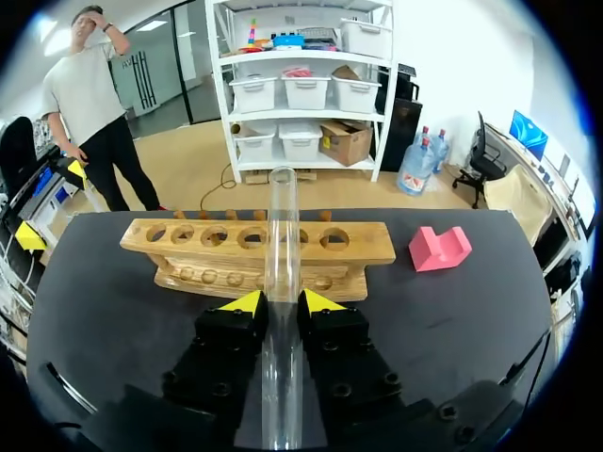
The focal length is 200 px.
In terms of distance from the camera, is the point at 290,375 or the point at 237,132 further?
the point at 237,132

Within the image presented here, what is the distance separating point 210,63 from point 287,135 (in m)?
2.25

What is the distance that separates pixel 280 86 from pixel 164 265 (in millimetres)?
1358

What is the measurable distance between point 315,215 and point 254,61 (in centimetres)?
163.3

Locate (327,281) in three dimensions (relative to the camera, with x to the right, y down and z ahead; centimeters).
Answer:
(3.9, 6.2, 19.0)

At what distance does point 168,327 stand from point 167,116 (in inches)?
147.92

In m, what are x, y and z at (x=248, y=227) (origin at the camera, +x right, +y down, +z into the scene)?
(-0.031, 0.006, 0.152)

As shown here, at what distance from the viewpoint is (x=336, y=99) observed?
44.99 inches

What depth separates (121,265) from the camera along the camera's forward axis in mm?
215

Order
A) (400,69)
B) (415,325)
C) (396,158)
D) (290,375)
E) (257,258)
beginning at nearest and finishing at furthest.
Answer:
(290,375) < (257,258) < (415,325) < (400,69) < (396,158)

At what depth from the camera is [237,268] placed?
0.656 feet

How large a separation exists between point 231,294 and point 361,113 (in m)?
1.36

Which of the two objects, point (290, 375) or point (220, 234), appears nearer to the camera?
point (290, 375)

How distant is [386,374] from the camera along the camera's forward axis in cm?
4.7

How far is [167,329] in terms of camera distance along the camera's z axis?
164mm

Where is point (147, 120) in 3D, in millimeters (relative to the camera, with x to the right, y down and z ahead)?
(-2617, -1843, 2660)

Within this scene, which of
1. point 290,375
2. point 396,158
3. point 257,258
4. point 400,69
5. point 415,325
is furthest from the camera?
point 396,158

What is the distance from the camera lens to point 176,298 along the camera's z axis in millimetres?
191

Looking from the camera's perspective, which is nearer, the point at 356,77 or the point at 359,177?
the point at 356,77

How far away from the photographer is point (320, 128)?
1.38m

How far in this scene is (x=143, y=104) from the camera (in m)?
2.42

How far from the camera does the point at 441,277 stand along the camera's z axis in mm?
195

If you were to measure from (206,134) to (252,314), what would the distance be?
9.463ft
